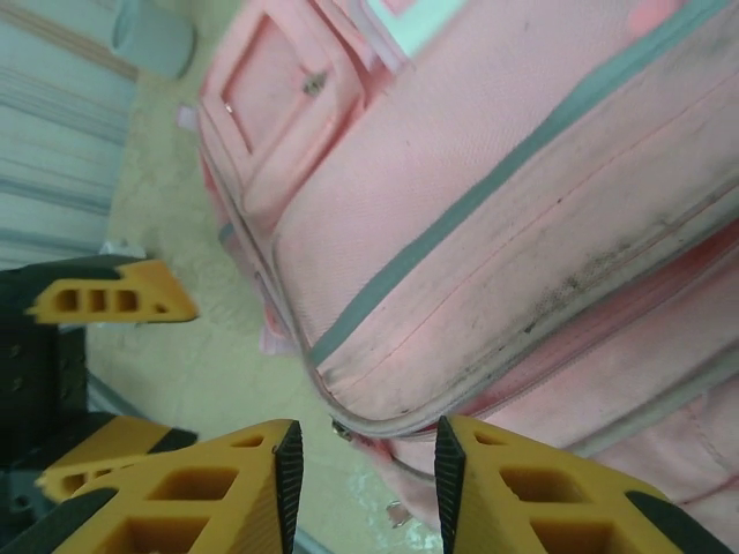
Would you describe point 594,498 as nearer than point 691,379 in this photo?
Yes

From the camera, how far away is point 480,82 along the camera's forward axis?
0.185 m

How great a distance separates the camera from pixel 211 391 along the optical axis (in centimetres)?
43.5

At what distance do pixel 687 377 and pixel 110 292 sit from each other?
0.221 metres

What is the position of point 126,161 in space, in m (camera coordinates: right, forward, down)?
(-0.360, 0.658, -0.169)

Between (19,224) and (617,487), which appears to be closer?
(617,487)

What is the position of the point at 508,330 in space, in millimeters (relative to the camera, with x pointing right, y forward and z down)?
(49, 160, 20)

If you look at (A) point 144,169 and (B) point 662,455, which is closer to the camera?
(B) point 662,455

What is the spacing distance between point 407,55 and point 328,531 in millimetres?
311

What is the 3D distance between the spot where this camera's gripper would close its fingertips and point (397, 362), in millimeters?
92

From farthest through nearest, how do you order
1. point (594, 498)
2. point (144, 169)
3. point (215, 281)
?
point (144, 169), point (215, 281), point (594, 498)

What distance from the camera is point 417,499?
212 mm

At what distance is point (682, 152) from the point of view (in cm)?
13.2

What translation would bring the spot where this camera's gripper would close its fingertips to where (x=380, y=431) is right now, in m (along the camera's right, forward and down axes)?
(0.003, 0.090, 0.028)

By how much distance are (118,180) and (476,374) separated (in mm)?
677

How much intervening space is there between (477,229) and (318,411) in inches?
8.74

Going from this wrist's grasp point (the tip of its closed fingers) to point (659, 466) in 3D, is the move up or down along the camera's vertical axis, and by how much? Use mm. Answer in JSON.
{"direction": "down", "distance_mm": 29}

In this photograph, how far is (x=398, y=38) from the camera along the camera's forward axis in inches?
8.61

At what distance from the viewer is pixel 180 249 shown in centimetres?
51.1

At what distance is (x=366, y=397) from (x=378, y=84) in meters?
0.152

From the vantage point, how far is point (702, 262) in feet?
0.445

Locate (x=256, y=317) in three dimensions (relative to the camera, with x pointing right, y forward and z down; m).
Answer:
(-0.102, 0.403, 0.038)

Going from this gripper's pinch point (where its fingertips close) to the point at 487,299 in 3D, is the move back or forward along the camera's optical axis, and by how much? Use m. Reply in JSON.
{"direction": "forward", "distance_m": 0.072}

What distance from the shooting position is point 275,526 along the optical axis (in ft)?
0.237

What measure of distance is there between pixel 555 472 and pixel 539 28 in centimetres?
16.9

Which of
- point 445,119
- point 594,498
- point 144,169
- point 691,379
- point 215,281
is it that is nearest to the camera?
point 594,498

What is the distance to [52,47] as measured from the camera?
0.637m
